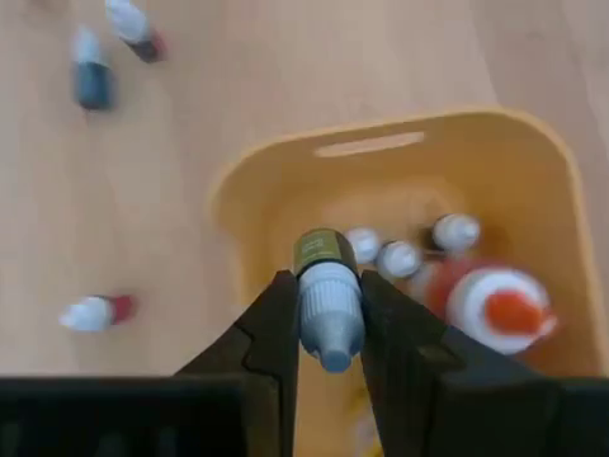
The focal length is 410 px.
Guess how far the spot at (81, 371) is from the lens. Answer in a sentence.
The camera is 0.241m from the spot at (81, 371).
Guess how far the spot at (20, 72) is from the lens. Answer in a sentence.
The camera is 0.253m from the spot at (20, 72).
Guess how far the spot at (303, 75) is from the lens. Answer in a sentence.
The camera is 0.248m from the spot at (303, 75).
Guess how far the spot at (206, 155) is from the lens. Answer in a sentence.
The camera is 0.247m from the spot at (206, 155).
